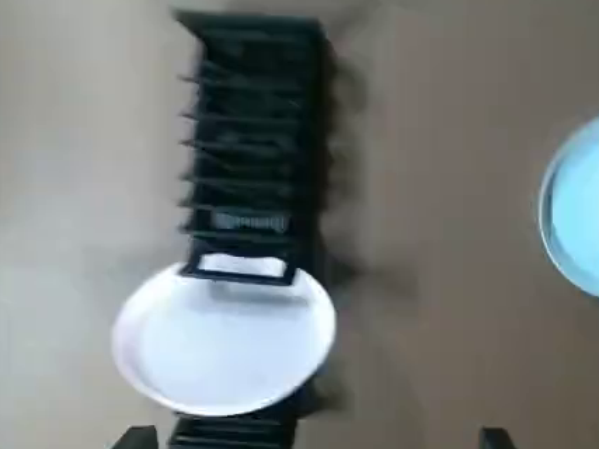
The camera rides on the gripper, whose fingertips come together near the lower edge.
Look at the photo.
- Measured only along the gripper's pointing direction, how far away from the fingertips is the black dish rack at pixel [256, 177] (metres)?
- 0.360 metres
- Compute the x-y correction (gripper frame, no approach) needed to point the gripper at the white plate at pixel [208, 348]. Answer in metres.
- left: 0.118 metres, down: 0.074 metres
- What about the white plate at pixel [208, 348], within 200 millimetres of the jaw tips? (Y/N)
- N
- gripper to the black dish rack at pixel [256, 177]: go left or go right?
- left
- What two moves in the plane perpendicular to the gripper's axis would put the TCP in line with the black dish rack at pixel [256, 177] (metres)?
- left: 0.083 metres, up: 0.074 metres
